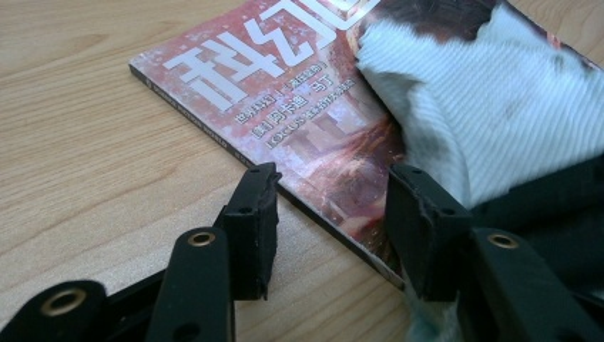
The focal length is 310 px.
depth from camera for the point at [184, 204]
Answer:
10.8 centimetres.
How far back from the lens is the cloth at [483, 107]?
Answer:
14.7 centimetres.
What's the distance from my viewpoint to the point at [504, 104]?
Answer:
15.0 centimetres.
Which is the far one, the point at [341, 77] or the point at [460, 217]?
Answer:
The point at [341, 77].
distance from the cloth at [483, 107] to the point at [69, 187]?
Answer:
17.6 centimetres.
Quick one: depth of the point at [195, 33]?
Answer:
15.6 centimetres.
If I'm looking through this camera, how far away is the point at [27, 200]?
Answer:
10.1 centimetres.
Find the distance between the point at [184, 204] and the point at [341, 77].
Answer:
9.2 centimetres.
